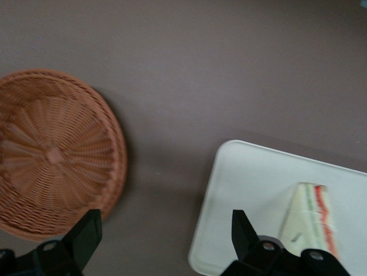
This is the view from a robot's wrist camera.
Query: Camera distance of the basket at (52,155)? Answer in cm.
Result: 41.0
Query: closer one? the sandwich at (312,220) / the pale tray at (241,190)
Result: sandwich
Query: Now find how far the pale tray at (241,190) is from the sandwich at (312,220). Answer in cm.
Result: 12.1
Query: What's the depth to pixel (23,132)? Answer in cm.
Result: 41.3
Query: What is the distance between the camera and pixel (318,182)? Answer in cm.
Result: 40.4
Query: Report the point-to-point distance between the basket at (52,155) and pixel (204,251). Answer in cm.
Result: 33.8
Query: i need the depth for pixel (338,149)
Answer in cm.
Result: 39.9
